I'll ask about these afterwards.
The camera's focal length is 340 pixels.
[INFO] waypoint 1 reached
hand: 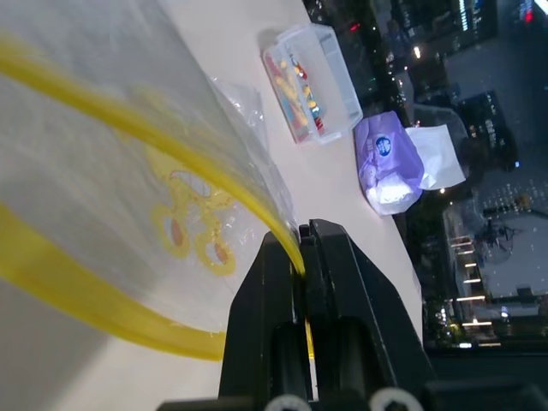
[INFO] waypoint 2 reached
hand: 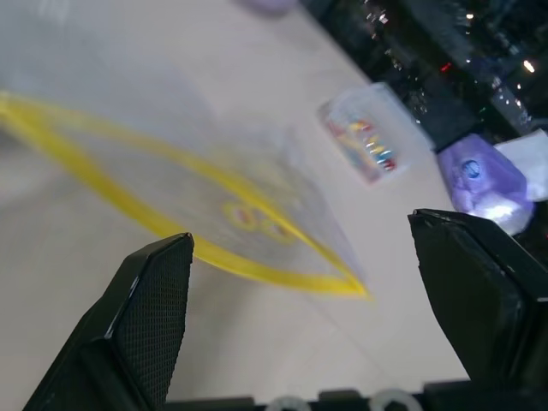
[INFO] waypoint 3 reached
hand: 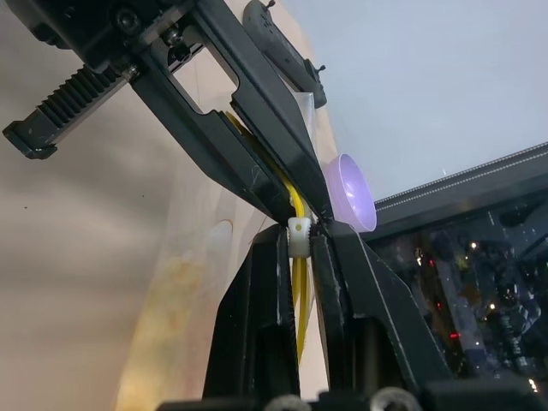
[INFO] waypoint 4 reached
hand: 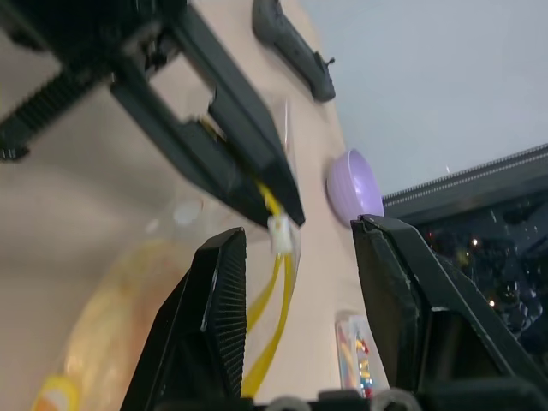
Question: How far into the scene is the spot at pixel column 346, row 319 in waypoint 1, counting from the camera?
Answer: roughly 6.0 centimetres

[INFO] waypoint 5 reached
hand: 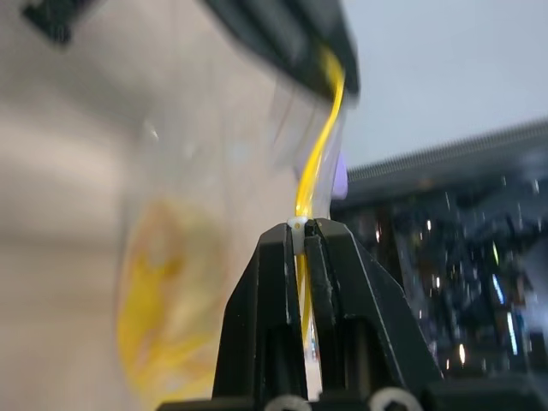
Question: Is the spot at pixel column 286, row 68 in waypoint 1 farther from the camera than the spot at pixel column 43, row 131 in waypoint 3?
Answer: yes

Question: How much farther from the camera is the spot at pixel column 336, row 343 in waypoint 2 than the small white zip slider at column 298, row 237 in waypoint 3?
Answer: 11.9 centimetres

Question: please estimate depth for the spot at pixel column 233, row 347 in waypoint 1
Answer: roughly 6.0 centimetres

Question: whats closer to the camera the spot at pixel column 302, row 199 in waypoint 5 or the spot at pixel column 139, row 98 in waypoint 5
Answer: the spot at pixel column 302, row 199 in waypoint 5

